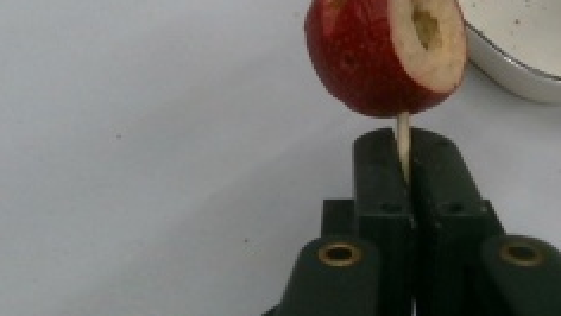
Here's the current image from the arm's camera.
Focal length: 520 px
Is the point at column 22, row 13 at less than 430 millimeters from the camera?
Yes.
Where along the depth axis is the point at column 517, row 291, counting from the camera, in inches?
2.3
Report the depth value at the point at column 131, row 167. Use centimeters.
15.3
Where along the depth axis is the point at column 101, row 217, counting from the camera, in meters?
0.146
